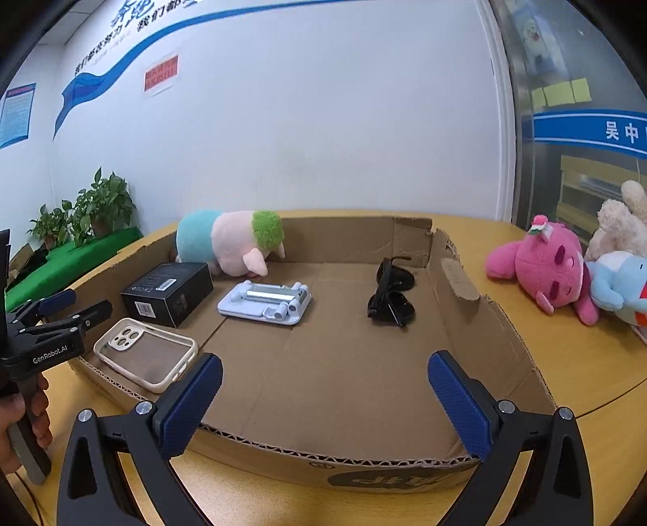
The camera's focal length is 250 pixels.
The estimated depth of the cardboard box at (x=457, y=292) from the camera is 18.7 centimeters.
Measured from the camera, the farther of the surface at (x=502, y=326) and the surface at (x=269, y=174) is the surface at (x=269, y=174).
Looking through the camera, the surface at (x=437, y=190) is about 76.4 centimeters away.
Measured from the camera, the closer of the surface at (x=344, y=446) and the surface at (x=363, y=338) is the surface at (x=344, y=446).
